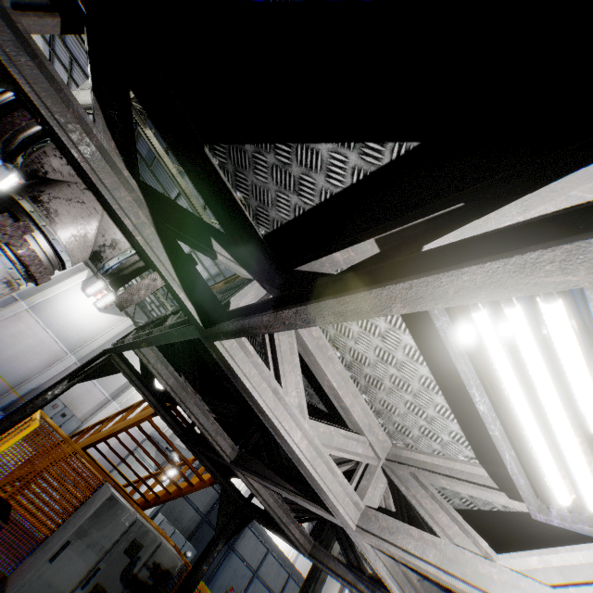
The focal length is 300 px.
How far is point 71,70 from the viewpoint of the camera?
10867mm

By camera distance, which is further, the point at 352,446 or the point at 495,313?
the point at 352,446

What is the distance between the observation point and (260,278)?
220cm

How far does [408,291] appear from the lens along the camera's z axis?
0.83 meters

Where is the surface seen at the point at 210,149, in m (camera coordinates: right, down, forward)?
(-0.60, -1.04, 2.09)

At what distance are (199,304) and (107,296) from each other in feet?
70.0

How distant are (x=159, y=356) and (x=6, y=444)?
2238 mm

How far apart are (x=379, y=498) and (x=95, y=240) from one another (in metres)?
2.95

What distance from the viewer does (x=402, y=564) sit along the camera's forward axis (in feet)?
8.62

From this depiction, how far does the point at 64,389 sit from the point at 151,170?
31.4 feet

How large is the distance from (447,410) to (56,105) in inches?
121

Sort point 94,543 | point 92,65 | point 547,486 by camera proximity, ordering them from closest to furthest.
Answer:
point 547,486
point 92,65
point 94,543

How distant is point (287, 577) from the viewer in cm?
1486

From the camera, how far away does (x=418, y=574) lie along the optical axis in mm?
2766

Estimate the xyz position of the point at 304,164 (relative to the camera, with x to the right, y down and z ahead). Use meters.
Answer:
(0.05, -0.77, 1.72)

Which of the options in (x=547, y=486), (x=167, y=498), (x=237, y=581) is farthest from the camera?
(x=237, y=581)

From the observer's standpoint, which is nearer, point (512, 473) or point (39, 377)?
point (512, 473)

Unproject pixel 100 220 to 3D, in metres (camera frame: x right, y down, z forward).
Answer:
(-1.15, -0.45, 1.74)

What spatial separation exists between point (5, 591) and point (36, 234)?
618 centimetres

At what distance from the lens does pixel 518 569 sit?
1.71 meters

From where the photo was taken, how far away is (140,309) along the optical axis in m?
21.5

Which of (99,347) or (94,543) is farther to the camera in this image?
(99,347)

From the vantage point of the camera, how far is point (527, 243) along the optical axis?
28.5 inches
